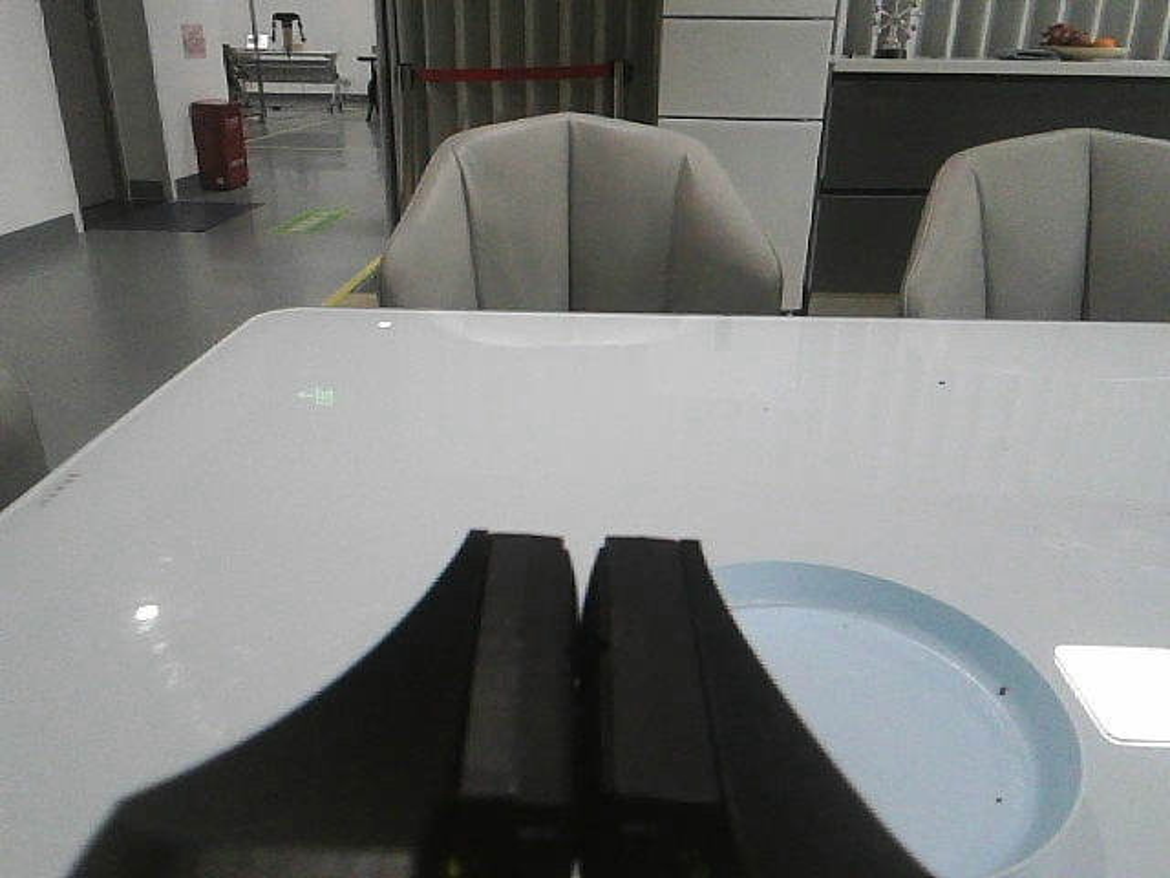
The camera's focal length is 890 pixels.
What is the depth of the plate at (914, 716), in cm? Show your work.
Real size ≈ 16.3 cm
Edges: (805, 563), (1044, 844)
Apparent size = sqrt((1044 - 805)^2 + (844 - 563)^2) = 369 px
Depth = focal length * real size / apparent size = 890 * 16.3 / 369 = 39.3 cm
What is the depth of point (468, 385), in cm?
71.4
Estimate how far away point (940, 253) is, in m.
1.009
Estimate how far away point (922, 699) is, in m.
0.380
